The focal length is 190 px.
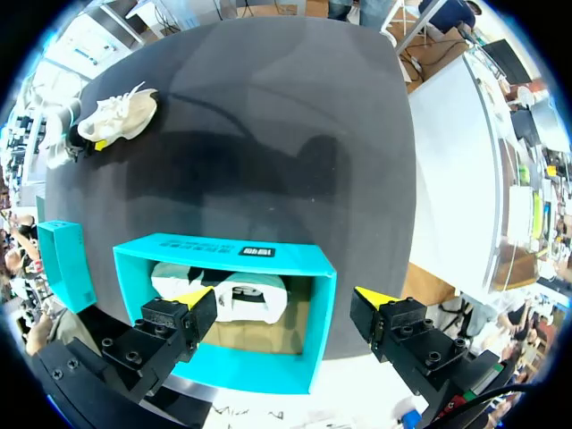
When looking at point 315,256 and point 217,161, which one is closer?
point 315,256

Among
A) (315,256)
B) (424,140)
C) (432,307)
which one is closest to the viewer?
(315,256)

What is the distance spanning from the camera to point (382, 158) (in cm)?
35.1

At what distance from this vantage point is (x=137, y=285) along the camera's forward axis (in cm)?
28.2

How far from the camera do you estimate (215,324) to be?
0.385 metres

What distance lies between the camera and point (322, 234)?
367 millimetres

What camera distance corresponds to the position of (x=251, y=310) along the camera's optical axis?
0.979 feet

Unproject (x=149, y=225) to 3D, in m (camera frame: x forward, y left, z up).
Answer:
(0.365, 0.319, -0.016)

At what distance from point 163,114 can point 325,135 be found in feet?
1.268

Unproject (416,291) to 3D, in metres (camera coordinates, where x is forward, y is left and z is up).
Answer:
(1.154, -1.051, -0.581)

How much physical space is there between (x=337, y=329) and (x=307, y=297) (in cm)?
13.1

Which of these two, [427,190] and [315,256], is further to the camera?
[427,190]

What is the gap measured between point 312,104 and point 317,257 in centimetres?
30.4

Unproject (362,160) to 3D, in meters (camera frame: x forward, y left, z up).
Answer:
(0.352, -0.159, 0.119)

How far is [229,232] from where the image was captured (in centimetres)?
36.6

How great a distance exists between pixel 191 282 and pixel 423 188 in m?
1.137

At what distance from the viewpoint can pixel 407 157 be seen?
35.0 centimetres

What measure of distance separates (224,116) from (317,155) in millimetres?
211

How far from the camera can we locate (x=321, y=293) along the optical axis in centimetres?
28.6

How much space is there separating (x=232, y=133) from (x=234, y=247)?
0.224m

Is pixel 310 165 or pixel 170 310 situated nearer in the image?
pixel 170 310

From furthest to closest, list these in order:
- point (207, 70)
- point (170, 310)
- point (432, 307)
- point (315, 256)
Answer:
1. point (432, 307)
2. point (207, 70)
3. point (315, 256)
4. point (170, 310)

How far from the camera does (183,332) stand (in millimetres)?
64
